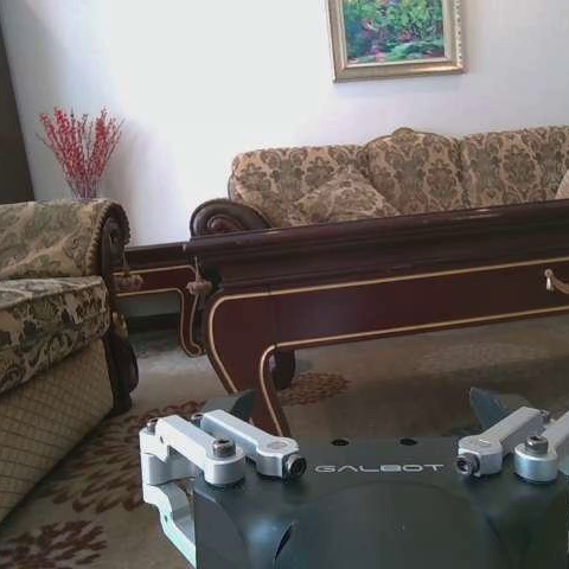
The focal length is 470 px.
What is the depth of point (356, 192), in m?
2.393
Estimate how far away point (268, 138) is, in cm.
279.0
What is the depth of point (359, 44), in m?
2.772
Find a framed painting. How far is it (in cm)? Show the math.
Pixel: (381, 38)
Edges: (330, 41), (459, 34)
Apparent size = √((459 - 330)² + (41 - 34)²) = 129 px
Real size ≈ 78.5 cm
Distance from the camera = focal length × real size / apparent size = 470 × 78.5 / 129 = 286.0 cm
